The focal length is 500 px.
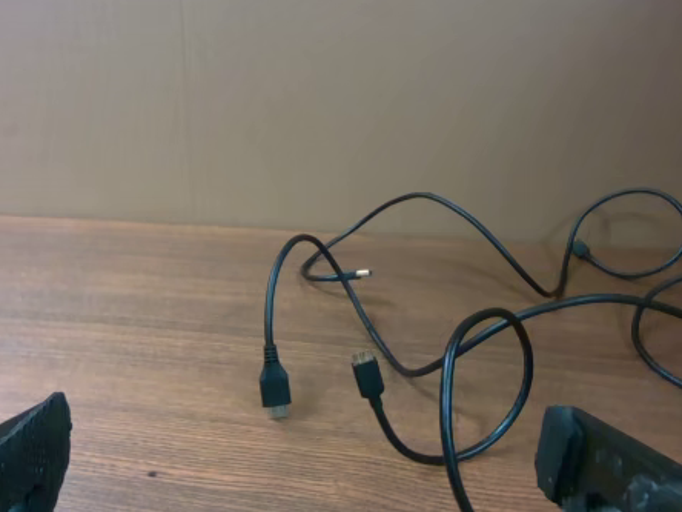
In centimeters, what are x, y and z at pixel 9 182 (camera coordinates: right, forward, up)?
(-44.4, 63.6, 9.9)

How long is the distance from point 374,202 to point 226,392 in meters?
0.326

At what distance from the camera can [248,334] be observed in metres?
0.436

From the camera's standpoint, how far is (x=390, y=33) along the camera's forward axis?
527 millimetres

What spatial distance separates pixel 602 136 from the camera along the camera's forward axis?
0.564 meters

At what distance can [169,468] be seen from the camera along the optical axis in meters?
0.306

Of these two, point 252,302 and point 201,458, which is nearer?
point 201,458

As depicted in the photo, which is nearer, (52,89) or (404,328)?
(404,328)

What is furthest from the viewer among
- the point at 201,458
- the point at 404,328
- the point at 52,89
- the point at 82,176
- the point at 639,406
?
the point at 82,176

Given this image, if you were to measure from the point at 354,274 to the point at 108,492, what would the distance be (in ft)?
0.964

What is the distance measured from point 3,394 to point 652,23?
0.673 metres

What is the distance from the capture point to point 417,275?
546 mm

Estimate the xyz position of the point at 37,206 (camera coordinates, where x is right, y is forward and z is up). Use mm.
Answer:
(-413, 649, 67)

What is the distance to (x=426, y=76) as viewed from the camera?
545mm

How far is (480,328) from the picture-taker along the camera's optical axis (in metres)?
0.460

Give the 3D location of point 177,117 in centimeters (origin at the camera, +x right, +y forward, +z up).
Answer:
(-19.6, 58.2, 16.6)

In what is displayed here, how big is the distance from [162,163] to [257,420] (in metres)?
0.387

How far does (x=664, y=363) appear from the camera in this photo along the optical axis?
1.402ft

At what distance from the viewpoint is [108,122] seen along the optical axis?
0.590 m

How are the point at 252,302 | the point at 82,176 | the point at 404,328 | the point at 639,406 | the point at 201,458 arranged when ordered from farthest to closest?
the point at 82,176 > the point at 252,302 > the point at 404,328 > the point at 639,406 > the point at 201,458

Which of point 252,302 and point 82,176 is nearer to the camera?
point 252,302

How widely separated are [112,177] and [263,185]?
0.198m

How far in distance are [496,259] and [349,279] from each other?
19.2 cm
